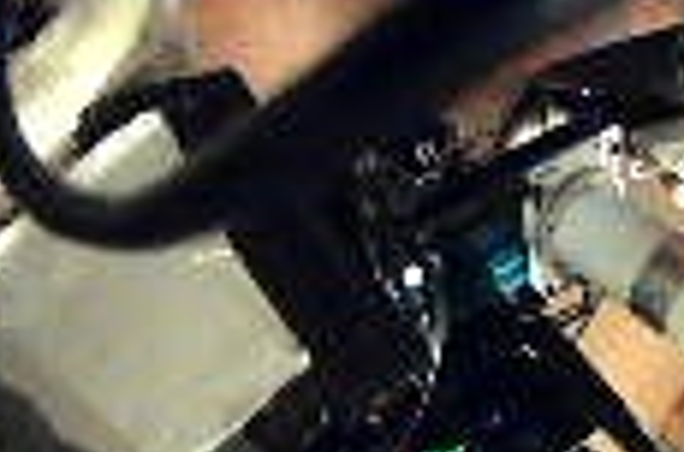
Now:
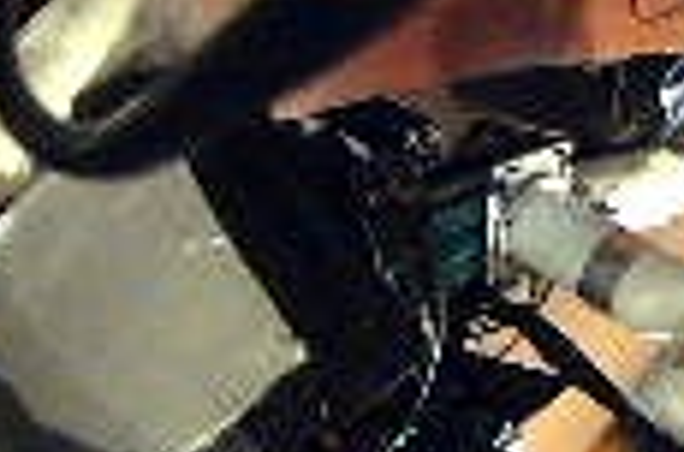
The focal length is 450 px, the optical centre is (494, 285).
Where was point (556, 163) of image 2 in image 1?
[603, 154]
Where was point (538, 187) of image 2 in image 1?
[583, 183]
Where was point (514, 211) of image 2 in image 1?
[556, 213]
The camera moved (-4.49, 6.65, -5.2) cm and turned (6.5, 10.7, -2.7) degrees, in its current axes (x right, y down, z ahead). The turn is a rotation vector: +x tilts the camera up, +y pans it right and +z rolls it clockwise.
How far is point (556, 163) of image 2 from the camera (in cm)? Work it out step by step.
Match in image 1: (603, 154)
Lens distortion: small
With the camera's turn undone = (603, 154) rotated by (-6.5, -10.7, 2.7) degrees = (520, 214)
Shift in y = 214 − 163 = 51 px
Pixels from centre = 214 − 285 = -71 px
Depth = (focal length × move down − pixels from centre × move ahead) ÷ shift = (450 × 6.65 − (-71) × (-5.2)) ÷ 51 = (2992.5 − 369.2) ÷ 51 = 2623.3 ÷ 51 = 51.4 cm
